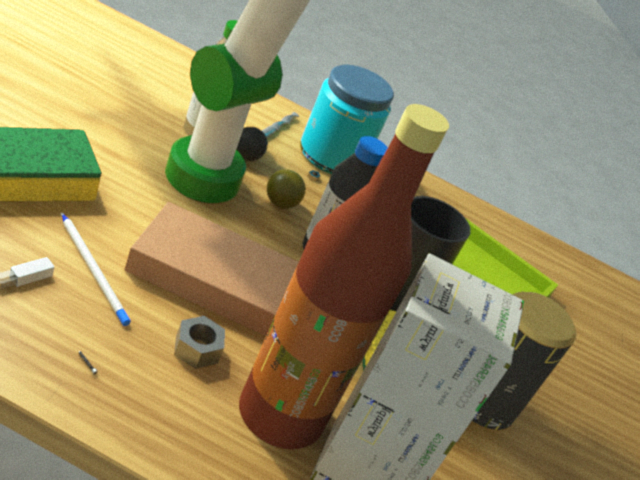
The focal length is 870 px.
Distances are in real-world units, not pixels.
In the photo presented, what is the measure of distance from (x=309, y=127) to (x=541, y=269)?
0.324 metres

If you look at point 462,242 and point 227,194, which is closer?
point 462,242

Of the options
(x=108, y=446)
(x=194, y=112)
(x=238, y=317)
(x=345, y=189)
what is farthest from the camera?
(x=194, y=112)

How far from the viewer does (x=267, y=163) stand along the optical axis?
1010 mm

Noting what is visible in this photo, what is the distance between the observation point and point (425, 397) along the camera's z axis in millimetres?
601

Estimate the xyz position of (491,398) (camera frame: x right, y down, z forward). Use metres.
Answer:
(0.152, 0.141, 0.774)

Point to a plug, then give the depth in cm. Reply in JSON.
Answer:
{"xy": [27, 273], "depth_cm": 73.6}

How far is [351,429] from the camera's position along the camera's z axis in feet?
2.094

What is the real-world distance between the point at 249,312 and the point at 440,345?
0.253 metres

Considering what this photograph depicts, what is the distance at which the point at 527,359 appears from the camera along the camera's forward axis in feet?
2.428

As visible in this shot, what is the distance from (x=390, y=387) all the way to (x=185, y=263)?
0.262 m

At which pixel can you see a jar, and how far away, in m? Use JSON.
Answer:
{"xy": [345, 115], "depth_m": 0.985}

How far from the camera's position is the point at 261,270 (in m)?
0.816

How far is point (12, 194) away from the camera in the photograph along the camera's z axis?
80.7 centimetres

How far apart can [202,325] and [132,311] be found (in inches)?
2.53

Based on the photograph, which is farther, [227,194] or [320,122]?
[320,122]

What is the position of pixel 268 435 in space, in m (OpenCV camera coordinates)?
(-0.041, 0.156, 0.697)

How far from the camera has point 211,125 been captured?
34.32 inches

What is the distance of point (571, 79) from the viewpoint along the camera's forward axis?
4145 mm
